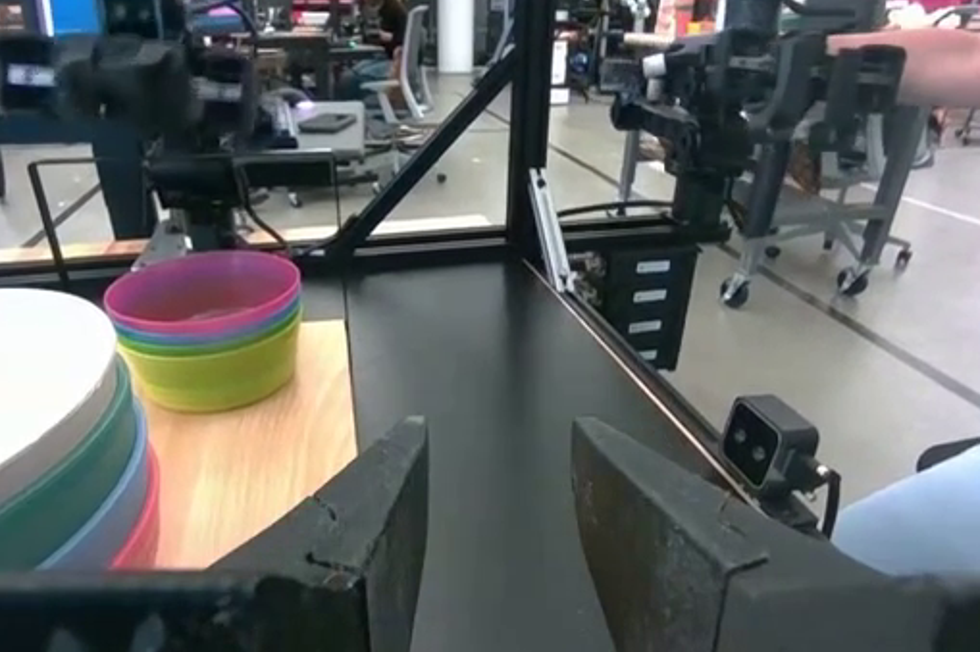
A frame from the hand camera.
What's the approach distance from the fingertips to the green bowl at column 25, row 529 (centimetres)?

3.7 centimetres.

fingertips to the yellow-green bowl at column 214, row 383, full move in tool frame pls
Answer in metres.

0.149 metres left, then 0.100 metres down, then 0.245 metres forward.

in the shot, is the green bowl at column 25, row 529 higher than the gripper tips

No.

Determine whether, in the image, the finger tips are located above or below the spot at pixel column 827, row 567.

Above.

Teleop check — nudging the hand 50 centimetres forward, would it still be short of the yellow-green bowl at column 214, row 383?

No.

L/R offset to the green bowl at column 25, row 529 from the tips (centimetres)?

12.0 centimetres left.

